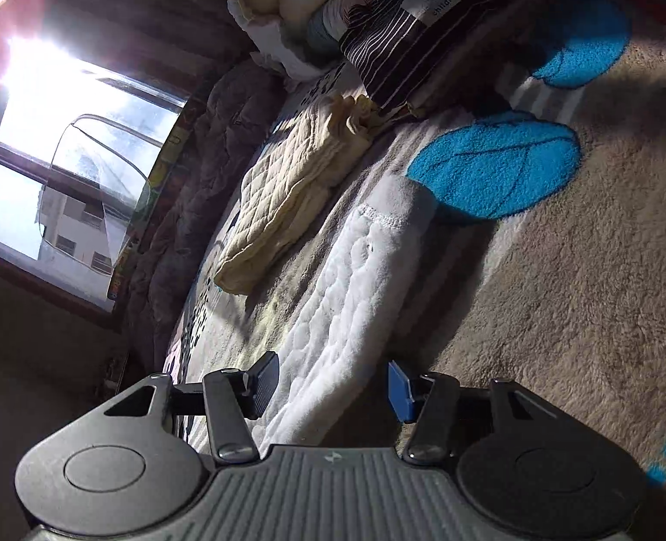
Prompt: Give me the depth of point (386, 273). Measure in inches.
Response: 5.6 inches.

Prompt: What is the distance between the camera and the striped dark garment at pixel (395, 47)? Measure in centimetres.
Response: 17.8 centimetres.

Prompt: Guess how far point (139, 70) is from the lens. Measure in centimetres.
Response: 114.4 centimetres.

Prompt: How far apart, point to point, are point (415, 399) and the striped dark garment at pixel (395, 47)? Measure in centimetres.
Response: 21.1 centimetres.

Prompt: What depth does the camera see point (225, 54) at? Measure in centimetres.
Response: 122.4 centimetres.

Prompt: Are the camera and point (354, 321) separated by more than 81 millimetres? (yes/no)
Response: Yes.

